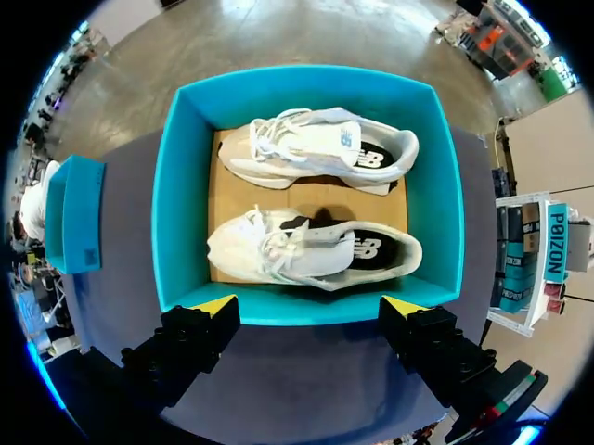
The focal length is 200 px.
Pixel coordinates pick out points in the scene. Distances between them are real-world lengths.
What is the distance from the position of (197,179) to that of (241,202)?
0.086 meters

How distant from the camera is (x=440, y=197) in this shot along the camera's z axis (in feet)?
0.735

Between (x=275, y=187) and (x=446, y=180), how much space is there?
25.3cm

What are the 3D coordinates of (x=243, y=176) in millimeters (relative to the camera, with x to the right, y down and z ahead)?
(-101, -78, 279)

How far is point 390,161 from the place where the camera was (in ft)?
0.895

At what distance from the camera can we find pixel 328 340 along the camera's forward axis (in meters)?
0.316

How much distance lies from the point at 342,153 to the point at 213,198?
228mm

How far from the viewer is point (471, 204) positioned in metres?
0.334

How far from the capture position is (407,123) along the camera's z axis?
0.875 ft

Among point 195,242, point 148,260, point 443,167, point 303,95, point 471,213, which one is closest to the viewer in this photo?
point 443,167

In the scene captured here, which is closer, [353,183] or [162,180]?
[162,180]

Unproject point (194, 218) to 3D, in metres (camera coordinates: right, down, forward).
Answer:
(-0.177, -0.015, 0.262)

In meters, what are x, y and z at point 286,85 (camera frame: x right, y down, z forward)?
(-0.032, -0.192, 0.212)

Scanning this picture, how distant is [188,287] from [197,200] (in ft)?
0.442

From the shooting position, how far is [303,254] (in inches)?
8.39

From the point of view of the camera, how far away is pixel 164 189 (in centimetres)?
18.6

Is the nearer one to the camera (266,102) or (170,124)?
(170,124)

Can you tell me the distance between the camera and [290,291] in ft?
0.870

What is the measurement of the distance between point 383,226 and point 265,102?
24.5cm

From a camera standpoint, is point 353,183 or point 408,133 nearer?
point 408,133

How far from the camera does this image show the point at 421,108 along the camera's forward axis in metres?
0.218

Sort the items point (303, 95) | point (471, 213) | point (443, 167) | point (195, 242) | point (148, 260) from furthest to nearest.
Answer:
point (471, 213) > point (148, 260) > point (195, 242) > point (303, 95) > point (443, 167)

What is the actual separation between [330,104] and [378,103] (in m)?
0.074
